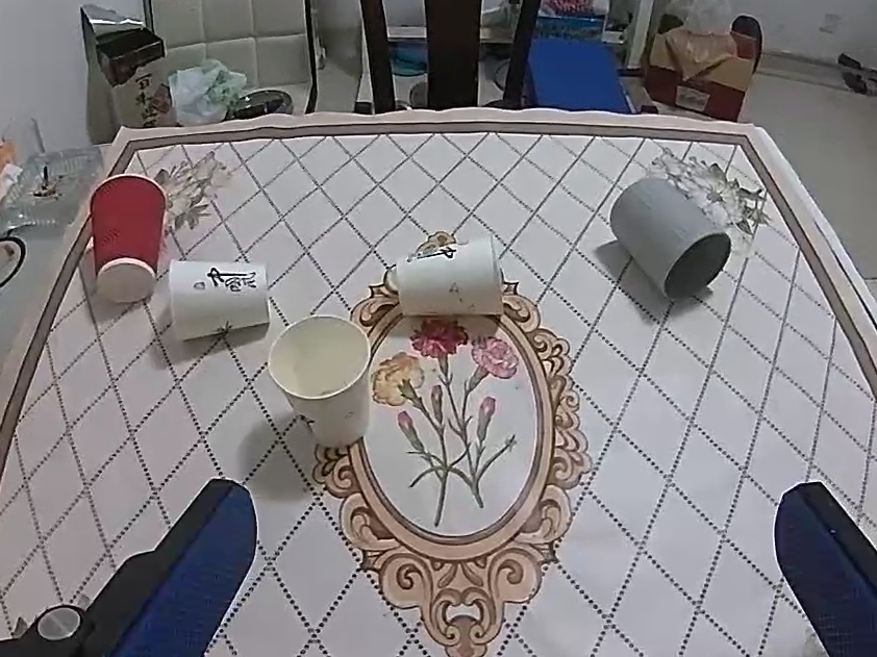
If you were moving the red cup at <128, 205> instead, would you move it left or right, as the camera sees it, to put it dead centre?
Right.
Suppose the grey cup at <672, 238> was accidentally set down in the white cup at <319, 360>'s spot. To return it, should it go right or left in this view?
Right.
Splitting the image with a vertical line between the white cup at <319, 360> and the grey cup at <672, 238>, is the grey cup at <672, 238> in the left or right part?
Right.
